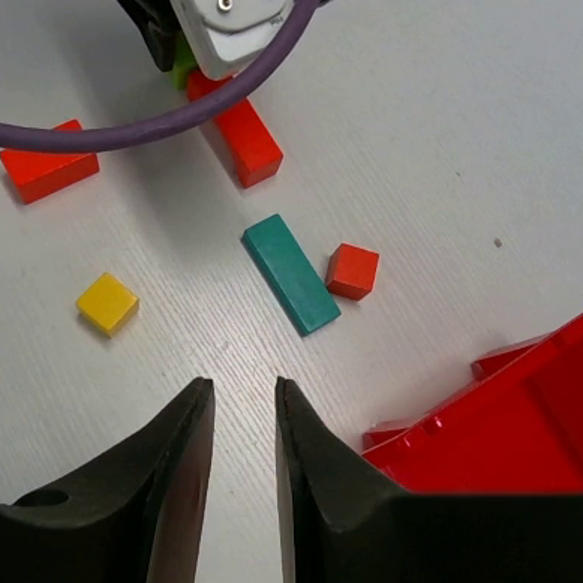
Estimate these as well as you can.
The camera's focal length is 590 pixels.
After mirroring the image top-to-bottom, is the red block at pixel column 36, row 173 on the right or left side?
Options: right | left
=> left
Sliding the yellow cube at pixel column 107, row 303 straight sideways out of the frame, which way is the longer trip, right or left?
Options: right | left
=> right
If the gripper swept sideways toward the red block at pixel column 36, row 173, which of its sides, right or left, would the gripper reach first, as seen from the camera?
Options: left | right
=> right
